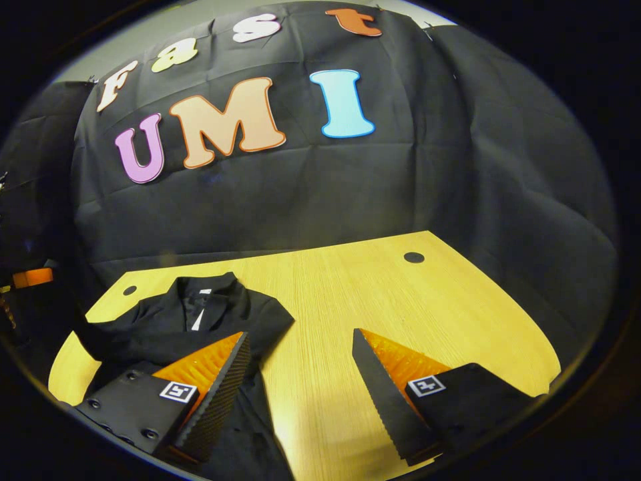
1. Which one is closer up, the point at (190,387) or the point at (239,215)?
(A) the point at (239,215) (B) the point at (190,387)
B
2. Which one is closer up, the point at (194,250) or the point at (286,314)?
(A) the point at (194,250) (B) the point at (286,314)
B
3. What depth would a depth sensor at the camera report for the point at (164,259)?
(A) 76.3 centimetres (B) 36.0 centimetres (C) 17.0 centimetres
A
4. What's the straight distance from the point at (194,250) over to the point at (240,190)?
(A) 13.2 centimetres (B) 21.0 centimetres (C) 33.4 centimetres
C
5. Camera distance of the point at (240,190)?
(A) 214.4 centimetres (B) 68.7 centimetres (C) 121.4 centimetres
B
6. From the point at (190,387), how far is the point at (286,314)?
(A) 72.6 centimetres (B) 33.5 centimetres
B
